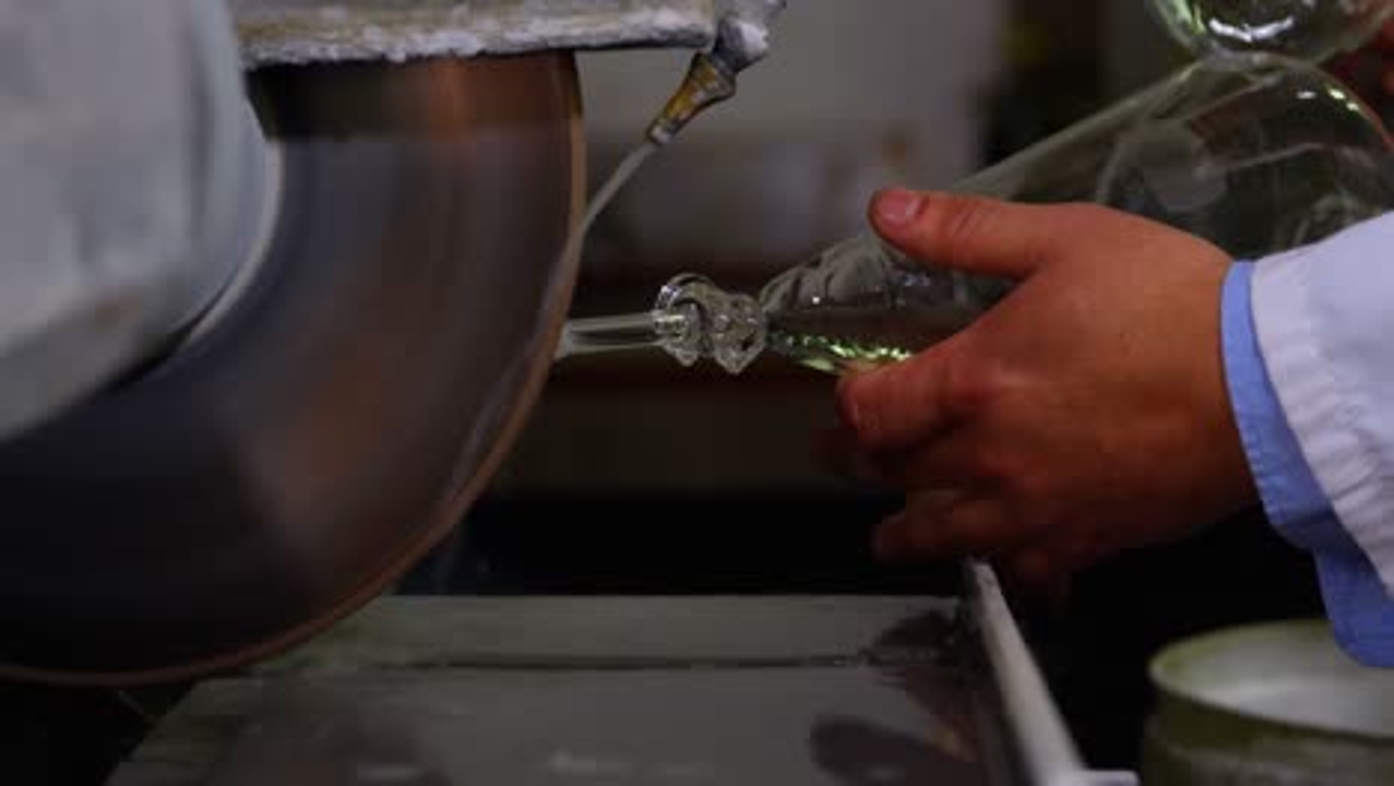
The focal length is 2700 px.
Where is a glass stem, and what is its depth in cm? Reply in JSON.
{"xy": [621, 331], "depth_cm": 68.4}
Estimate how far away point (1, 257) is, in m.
0.437
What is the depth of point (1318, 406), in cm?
67.3
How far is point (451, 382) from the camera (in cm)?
57.1
